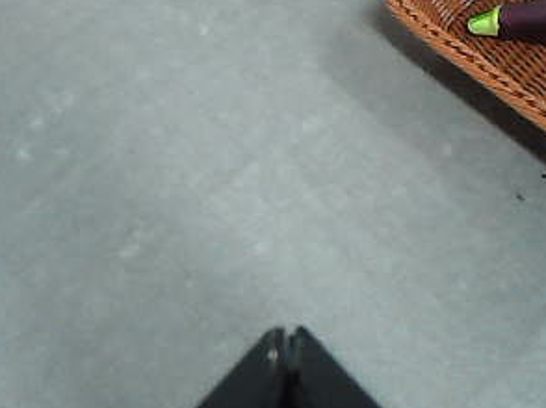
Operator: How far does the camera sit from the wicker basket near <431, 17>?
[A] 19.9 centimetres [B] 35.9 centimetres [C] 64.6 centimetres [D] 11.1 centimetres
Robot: [C]
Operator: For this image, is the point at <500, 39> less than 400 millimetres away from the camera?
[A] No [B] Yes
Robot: [A]
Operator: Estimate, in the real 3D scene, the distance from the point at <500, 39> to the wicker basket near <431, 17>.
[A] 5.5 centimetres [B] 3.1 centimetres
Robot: [A]
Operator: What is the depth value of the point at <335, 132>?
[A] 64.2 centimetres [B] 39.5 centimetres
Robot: [A]
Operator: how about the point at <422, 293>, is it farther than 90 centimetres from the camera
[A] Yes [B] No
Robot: [B]
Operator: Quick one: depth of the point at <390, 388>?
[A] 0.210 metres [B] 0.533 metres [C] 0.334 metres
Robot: [B]
